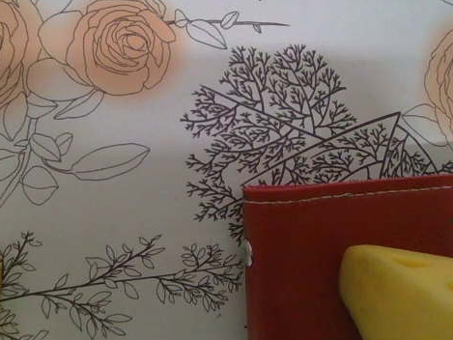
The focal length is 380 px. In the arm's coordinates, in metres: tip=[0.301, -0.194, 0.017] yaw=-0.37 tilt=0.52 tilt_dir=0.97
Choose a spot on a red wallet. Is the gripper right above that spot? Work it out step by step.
Red wallet: at (300, 228)
Where the gripper would land: (182, 253)
Offset right in the picture ≈ 0.027 m
Offset up in the picture ≈ 0.007 m
Picture right, in the arm's axes = (cos(yaw), sin(yaw)) = (cos(-0.37), sin(-0.37)) = (0.932, -0.362)
Picture up, in the arm's axes = (-sin(yaw), cos(yaw)) = (0.362, 0.932)
Move = offset right * picture right + offset up * picture up = 0.027 * (0.932, -0.362) + 0.007 * (0.362, 0.932) = (0.028, -0.003) m
Goal = tip + move = (0.301, -0.194) + (0.028, -0.003) = (0.329, -0.197) m
Length of the move = sqrt(0.028^2 + (-0.003)^2) = 0.028 m
Lined up (within 0.02 m)? 0.028 >= 0.02, so no
